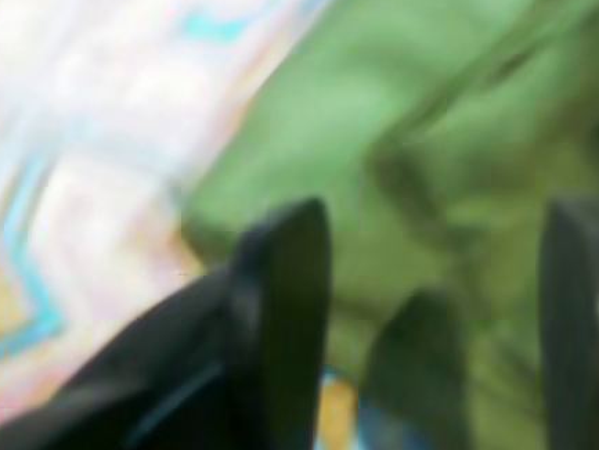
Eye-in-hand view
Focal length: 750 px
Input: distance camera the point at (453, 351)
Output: 17.2 cm
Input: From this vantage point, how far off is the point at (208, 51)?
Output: 17.8 cm
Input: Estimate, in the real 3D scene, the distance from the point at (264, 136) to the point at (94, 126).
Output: 3.4 cm
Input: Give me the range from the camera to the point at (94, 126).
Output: 16.7 cm
